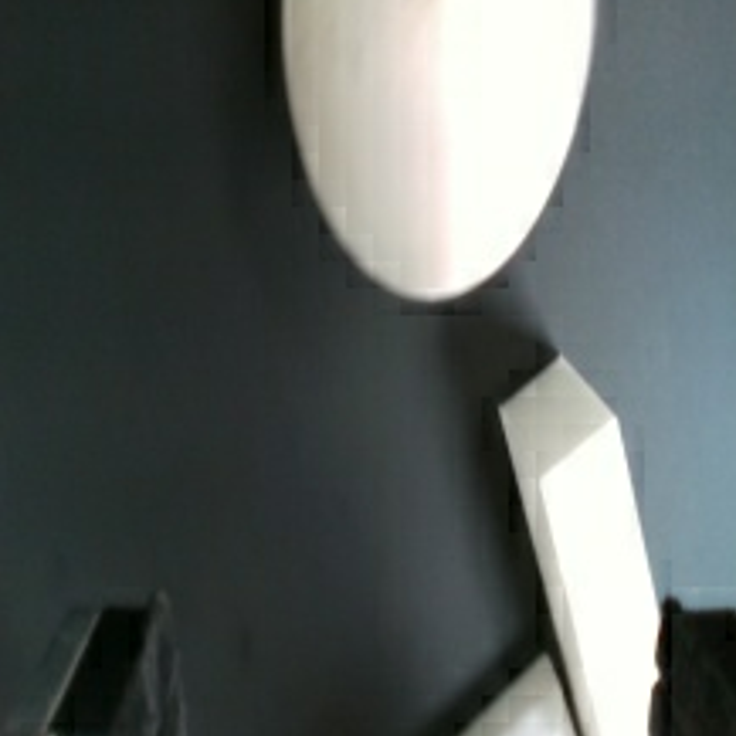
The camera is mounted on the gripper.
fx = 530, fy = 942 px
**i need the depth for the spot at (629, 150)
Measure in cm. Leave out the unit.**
14.8

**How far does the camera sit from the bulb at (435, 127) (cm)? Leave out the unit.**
9.2

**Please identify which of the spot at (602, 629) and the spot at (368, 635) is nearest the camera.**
spot at (602, 629)

